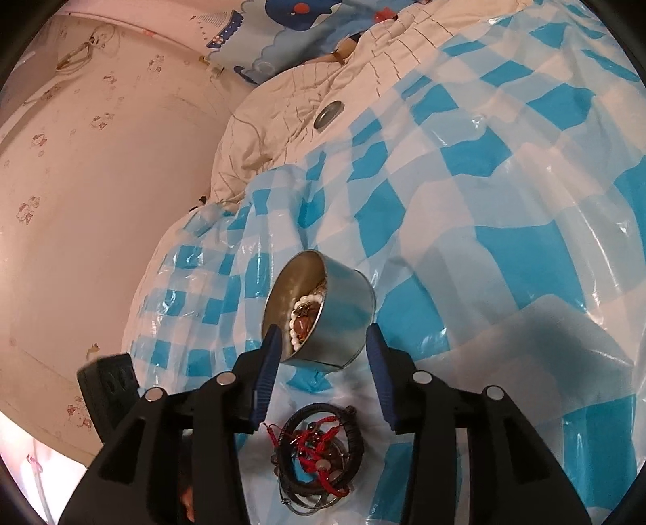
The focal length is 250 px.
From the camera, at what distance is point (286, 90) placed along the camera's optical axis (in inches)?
30.12

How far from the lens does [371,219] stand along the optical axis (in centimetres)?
22.8

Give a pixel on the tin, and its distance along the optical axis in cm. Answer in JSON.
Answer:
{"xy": [323, 311], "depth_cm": 16.3}

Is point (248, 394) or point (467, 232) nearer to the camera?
point (248, 394)

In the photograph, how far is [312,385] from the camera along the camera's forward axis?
0.678 feet

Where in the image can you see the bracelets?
(317, 448)

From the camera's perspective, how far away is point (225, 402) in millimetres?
70

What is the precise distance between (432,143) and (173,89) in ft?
4.401

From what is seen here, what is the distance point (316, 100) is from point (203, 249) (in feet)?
1.897

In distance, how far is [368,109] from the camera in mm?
379

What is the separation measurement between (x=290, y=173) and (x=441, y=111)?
25.9 centimetres

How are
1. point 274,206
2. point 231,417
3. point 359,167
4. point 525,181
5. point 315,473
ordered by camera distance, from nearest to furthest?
point 231,417
point 525,181
point 315,473
point 359,167
point 274,206

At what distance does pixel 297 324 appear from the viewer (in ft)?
0.776

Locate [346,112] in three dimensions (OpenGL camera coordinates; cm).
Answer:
(4.9, 35.1, -46.8)

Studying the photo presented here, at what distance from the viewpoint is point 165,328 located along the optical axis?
1.372 ft

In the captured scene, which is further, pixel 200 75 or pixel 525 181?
pixel 200 75

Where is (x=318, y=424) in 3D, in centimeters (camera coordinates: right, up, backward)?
(-0.5, -12.2, -17.0)

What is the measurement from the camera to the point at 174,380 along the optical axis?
36.1 centimetres

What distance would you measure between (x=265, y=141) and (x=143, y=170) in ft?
1.788
